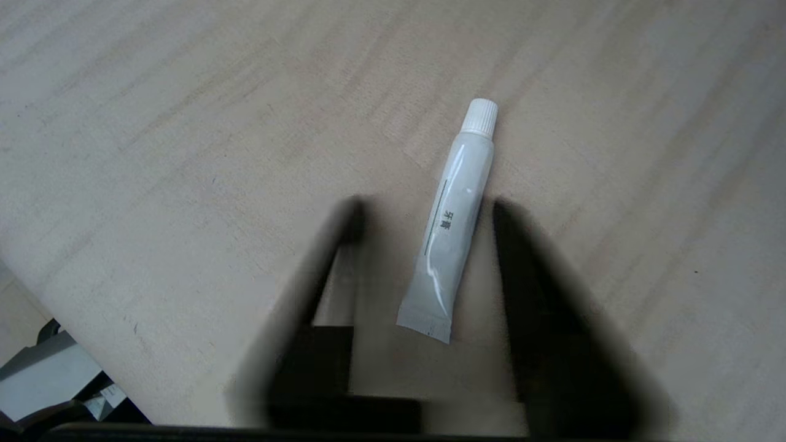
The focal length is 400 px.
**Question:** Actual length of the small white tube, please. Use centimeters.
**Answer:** 7.3

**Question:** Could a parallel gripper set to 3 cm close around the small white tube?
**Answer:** yes

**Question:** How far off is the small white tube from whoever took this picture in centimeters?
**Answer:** 11.9

